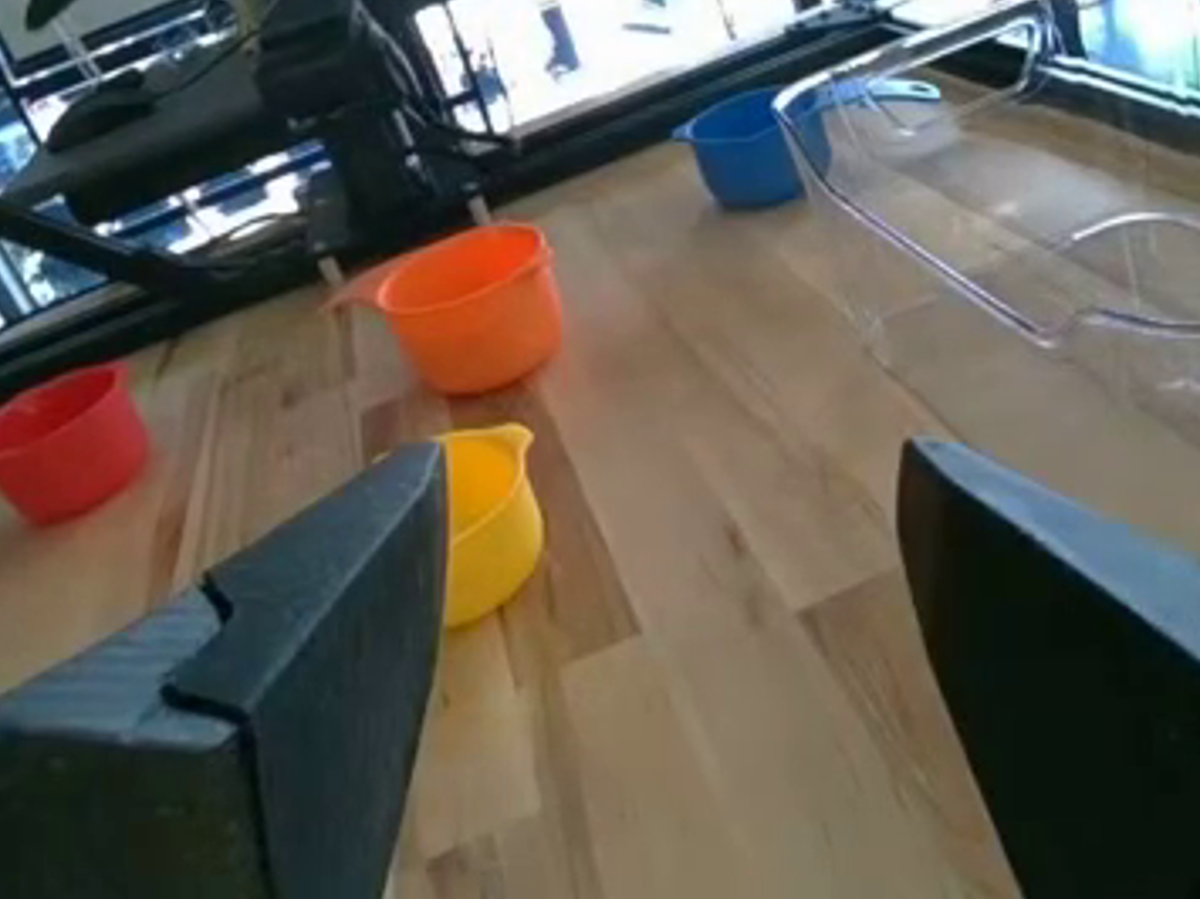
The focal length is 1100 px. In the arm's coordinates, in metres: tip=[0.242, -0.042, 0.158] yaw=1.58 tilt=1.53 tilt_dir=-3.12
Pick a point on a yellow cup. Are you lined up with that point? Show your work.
Yellow cup: pixel (498, 525)
Going straight down, the gripper lands: below the image
Offset right in the image ~ -0.083 m
Offset up in the image ~ 0.215 m
Image right, in the arm's axes = (cos(yaw), sin(yaw)) = (cos(1.58), sin(1.58)) = (-0.009, 1.000)
Image up, in the arm's axes = (-sin(yaw), cos(yaw)) = (-1.000, -0.009)
Move = offset right * image right + offset up * image up = -0.083 * (-0.009, 1.000) + 0.215 * (-1.000, -0.009) = (-0.214, -0.085) m
New position = tip + move = (0.242, -0.042) + (-0.214, -0.085) = (0.028, -0.127) m
Length of the move = sqrt((-0.214)**2 + (-0.085)**2) = 0.230 m
Lined up (within 0.02 m)? 0.230 >= 0.02, so no
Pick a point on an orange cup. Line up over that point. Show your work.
Orange cup: pixel (488, 261)
Going straight down, the gripper lands: below the image
Offset right in the image ~ -0.096 m
Offset up in the image ~ 0.419 m
Image right, in the arm's axes = (cos(yaw), sin(yaw)) = (cos(1.58), sin(1.58)) = (-0.009, 1.000)
Image up, in the arm's axes = (-sin(yaw), cos(yaw)) = (-1.000, -0.009)
Move = offset right * image right + offset up * image up = -0.096 * (-0.009, 1.000) + 0.419 * (-1.000, -0.009) = (-0.418, -0.100) m
New position = tip + move = (0.242, -0.042) + (-0.418, -0.100) = (-0.176, -0.142) m
Length of the move = sqrt((-0.418)**2 + (-0.100)**2) = 0.430 m
Already lined up (within 0.02 m)? 0.430 >= 0.02, so no
